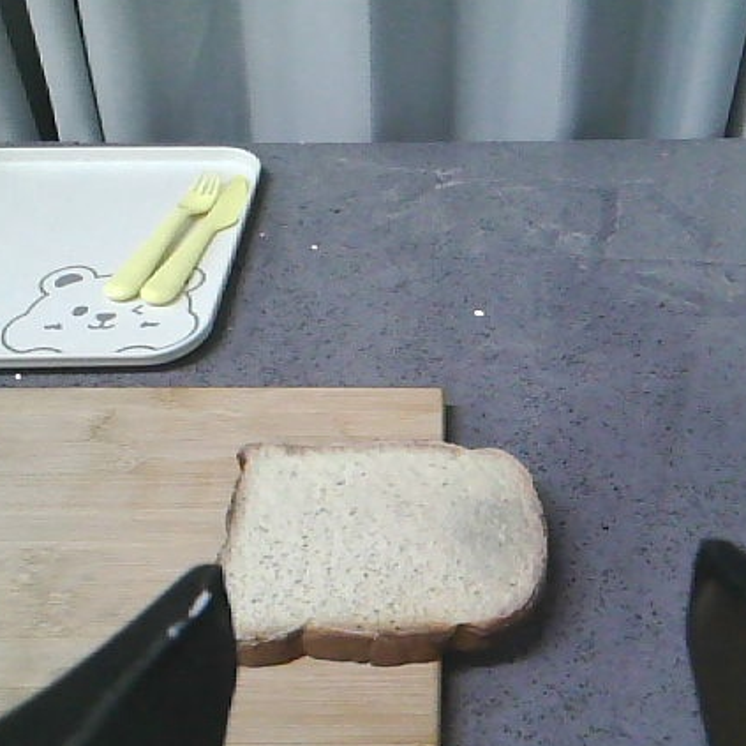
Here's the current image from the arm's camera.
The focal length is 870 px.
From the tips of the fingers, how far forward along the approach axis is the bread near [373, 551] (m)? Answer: approximately 0.216 m
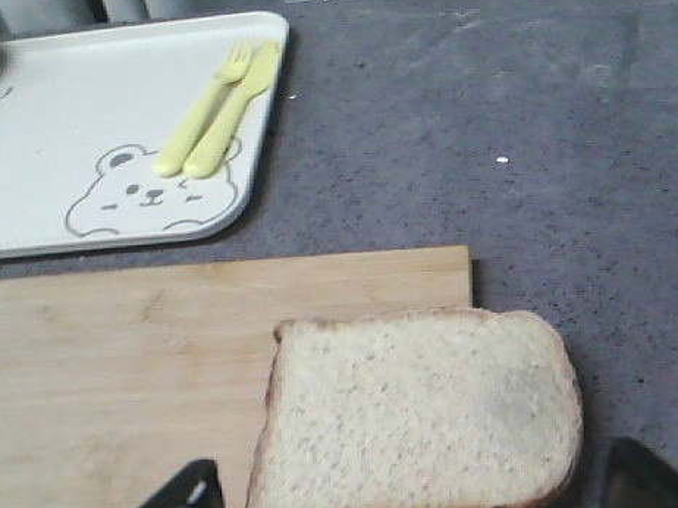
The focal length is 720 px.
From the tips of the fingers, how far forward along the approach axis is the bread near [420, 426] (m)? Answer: approximately 0.170 m
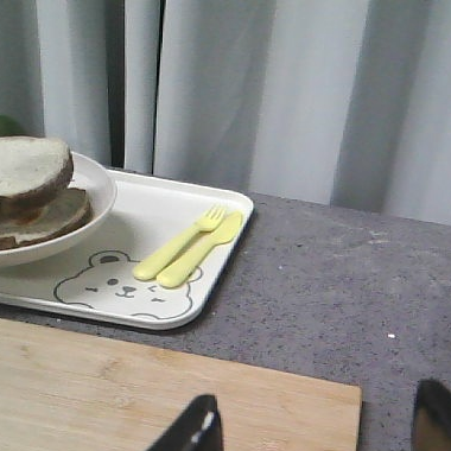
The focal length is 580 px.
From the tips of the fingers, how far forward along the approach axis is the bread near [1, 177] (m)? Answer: approximately 0.366 m
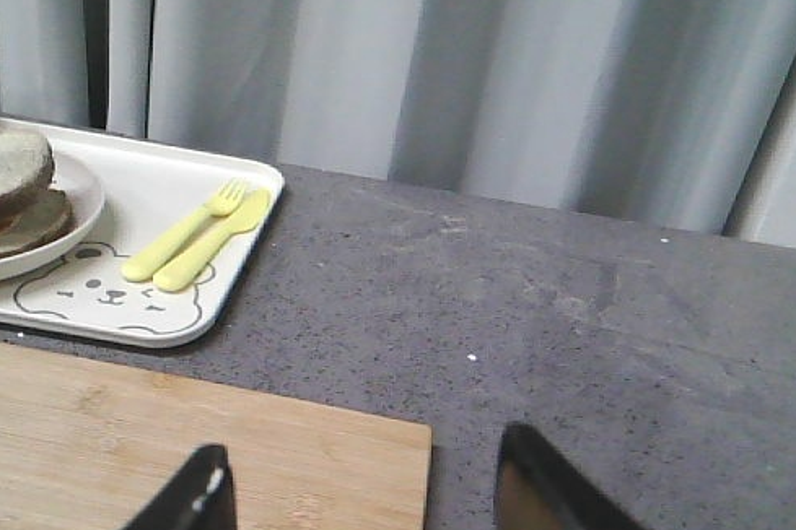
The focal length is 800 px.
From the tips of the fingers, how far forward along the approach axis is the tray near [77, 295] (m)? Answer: approximately 0.366 m
